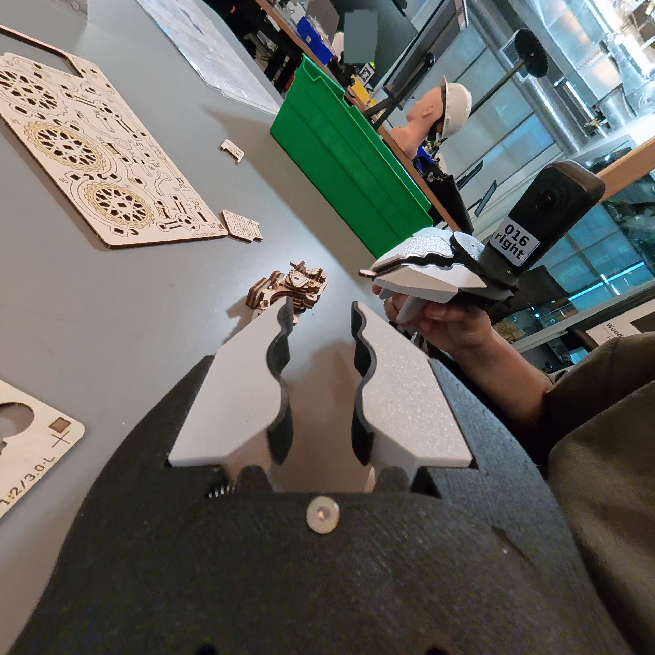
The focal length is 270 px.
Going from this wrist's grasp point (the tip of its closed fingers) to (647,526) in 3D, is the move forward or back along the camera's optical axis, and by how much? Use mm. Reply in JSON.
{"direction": "forward", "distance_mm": 20}

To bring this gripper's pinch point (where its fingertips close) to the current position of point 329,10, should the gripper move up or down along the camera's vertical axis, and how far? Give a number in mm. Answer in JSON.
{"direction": "up", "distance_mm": 3114}

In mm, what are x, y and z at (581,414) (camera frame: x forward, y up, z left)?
(295, -93, -273)

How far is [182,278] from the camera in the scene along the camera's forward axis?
0.169 meters

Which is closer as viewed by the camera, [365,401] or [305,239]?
[365,401]

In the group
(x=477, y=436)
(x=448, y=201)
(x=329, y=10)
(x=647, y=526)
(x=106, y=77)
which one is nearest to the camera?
(x=477, y=436)

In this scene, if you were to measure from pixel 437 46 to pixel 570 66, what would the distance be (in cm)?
439.0

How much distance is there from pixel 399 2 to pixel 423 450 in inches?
269.09

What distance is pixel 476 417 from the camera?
0.073 meters

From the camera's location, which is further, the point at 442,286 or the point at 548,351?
the point at 548,351

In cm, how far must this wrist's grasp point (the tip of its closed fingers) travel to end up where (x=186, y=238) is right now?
11.1

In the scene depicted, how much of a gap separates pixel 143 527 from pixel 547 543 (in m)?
0.074

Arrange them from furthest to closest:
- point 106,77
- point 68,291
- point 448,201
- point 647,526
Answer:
point 448,201 > point 106,77 > point 647,526 > point 68,291

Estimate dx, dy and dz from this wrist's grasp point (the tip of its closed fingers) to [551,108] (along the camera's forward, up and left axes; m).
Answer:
(4.374, 3.585, -3.689)

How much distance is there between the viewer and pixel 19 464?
8.6 cm

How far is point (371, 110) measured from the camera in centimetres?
252.1

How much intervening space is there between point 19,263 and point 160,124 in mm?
190

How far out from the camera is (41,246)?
124 millimetres

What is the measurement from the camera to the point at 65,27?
0.215m

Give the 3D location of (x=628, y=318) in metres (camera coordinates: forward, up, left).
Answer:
(0.584, 0.019, -0.640)

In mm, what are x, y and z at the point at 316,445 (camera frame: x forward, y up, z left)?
(174, -75, 7)

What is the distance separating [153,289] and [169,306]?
12mm

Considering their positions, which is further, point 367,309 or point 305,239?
point 305,239

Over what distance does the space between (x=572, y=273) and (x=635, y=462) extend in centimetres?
646.7

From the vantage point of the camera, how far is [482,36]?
15.810 ft

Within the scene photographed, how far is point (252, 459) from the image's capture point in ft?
0.216

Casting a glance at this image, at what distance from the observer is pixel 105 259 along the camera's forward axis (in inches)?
5.58
